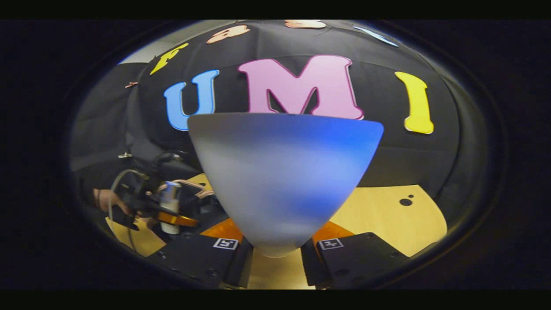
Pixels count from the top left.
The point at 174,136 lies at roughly 559 mm from the camera.
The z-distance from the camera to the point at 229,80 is 398 mm.
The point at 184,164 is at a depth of 631 mm.
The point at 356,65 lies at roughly 284 mm from the camera.
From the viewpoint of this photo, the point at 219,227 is 94 mm away.
